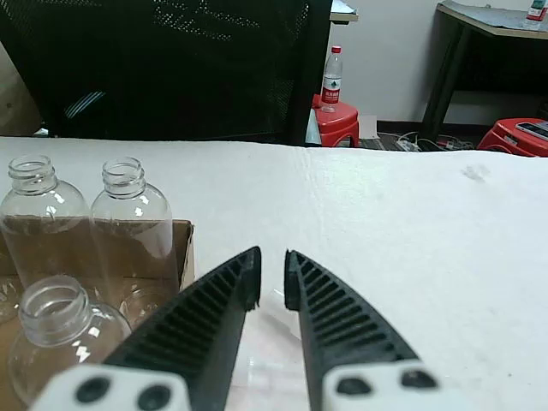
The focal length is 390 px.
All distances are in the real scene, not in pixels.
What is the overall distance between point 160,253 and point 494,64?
225.2 centimetres

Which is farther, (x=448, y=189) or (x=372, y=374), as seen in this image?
(x=448, y=189)

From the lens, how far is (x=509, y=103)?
2.13 m

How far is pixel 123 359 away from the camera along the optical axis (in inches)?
3.32

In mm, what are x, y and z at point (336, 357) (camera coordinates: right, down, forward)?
(12, 32, 82)

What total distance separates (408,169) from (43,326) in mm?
424

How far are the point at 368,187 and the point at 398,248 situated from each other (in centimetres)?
10.0

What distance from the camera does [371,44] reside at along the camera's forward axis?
2.10m

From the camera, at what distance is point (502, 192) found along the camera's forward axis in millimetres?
449

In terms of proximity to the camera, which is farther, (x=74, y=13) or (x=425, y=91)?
(x=425, y=91)

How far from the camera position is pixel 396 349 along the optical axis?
83mm

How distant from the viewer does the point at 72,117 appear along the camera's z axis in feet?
2.06

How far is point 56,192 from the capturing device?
0.18 m

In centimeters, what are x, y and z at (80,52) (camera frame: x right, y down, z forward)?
(-28.2, -21.7, 54.8)

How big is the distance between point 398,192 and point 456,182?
8.3cm

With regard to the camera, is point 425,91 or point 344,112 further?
point 425,91

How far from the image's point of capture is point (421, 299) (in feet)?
0.99

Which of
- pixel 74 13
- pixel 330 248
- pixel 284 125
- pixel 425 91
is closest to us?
pixel 330 248

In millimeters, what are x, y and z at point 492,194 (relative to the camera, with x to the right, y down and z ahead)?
(243, -13, 444)

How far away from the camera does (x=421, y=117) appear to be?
7.633 feet

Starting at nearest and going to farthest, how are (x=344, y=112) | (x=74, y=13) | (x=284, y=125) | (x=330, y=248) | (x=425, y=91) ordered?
(x=330, y=248)
(x=74, y=13)
(x=284, y=125)
(x=344, y=112)
(x=425, y=91)

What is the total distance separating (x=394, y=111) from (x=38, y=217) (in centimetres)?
234.1

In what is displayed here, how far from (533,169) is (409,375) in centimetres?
53.5
